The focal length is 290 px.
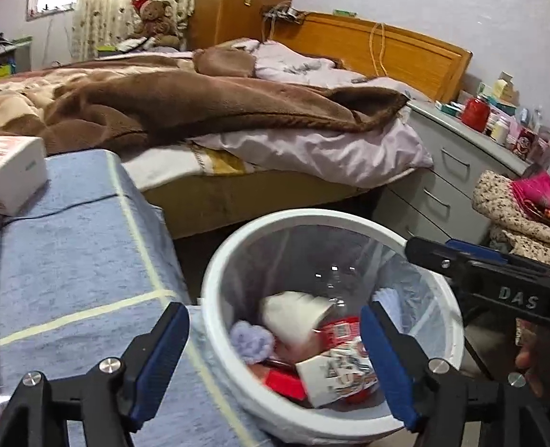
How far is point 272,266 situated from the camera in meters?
0.338

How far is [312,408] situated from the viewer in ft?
0.715

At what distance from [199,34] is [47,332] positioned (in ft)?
7.767

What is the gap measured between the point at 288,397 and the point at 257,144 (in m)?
0.536

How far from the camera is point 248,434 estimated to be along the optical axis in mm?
148

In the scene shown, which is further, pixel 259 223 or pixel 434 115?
pixel 434 115

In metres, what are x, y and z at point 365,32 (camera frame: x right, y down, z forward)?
(0.452, -0.954, 1.193)

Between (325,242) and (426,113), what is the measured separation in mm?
625

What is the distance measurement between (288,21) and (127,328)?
1965mm

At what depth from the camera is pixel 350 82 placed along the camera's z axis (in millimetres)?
1054

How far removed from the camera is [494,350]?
2.444 ft

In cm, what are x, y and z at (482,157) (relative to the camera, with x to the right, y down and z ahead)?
(53.8, -17.6, 61.3)

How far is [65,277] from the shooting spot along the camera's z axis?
20.6 centimetres

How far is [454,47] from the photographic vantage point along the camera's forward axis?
2.818ft

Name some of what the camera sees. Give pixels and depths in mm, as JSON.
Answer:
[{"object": "blue-covered table", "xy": [62, 263], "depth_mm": 217}, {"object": "white trash bin", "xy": [325, 216], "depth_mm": 326}, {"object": "brown blanket", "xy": [205, 101], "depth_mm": 601}, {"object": "patterned paper cup", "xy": [334, 370], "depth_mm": 219}, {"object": "crumpled plain paper cup", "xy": [294, 315], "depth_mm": 280}]

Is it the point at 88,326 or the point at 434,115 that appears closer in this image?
the point at 88,326

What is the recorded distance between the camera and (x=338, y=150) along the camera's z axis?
71.6cm

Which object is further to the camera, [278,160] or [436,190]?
[436,190]
